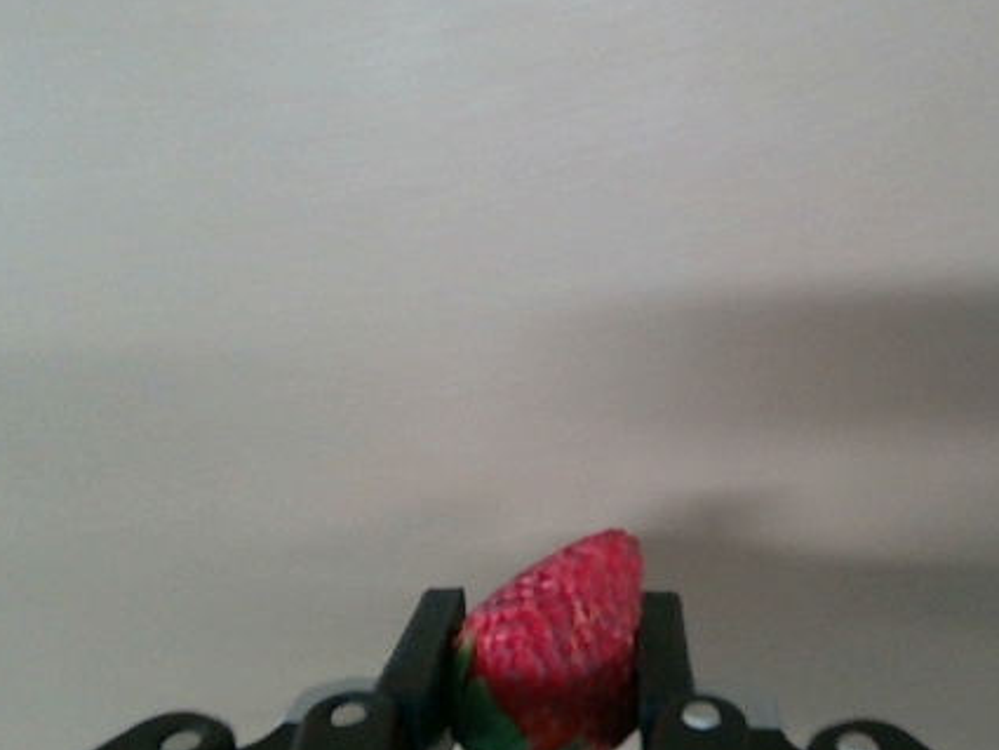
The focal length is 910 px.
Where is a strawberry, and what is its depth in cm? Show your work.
Position in the image: (553, 661)
Endpoints: (457, 658), (635, 658)
Apparent size = 635 - 457 = 178 px
True size ≈ 2.6 cm
Depth = focal length × true size / apparent size = 910 × 2.6 / 178 = 13.3 cm
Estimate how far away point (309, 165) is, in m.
0.203
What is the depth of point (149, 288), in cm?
21.4
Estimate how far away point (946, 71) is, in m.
0.177
